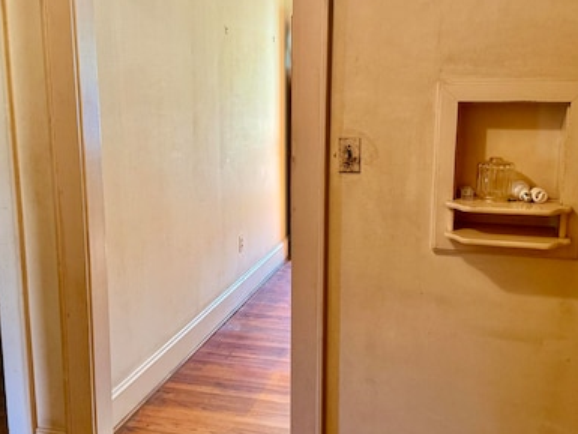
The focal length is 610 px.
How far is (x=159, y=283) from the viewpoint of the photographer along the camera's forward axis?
10.2ft

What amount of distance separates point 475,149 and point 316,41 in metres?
0.60

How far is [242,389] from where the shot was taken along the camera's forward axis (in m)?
3.16

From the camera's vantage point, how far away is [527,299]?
1914 millimetres

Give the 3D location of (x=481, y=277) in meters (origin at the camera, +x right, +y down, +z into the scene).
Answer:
(0.61, 0.19, 1.93)

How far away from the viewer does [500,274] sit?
1.92 meters

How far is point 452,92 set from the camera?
1824 mm

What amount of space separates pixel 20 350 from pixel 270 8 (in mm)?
3455

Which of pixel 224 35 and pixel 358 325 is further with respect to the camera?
pixel 224 35

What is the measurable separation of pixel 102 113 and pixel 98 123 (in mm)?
291

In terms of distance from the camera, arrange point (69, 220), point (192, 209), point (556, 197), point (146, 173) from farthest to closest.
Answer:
point (192, 209) → point (146, 173) → point (69, 220) → point (556, 197)

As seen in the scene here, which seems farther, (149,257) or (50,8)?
(149,257)

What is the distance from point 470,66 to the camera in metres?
1.81

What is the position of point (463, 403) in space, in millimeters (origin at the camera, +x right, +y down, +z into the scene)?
(573, 611, 2020)

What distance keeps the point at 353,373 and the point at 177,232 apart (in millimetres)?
1534

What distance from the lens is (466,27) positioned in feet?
5.90

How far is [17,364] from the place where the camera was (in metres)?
2.37

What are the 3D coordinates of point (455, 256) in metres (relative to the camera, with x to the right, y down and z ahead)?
(0.53, 0.12, 1.93)

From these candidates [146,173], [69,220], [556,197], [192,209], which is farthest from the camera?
[192,209]

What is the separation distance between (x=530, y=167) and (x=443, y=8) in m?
0.55

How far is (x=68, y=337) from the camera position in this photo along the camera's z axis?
2.29 m

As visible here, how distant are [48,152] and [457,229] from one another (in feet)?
4.72

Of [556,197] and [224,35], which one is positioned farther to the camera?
[224,35]
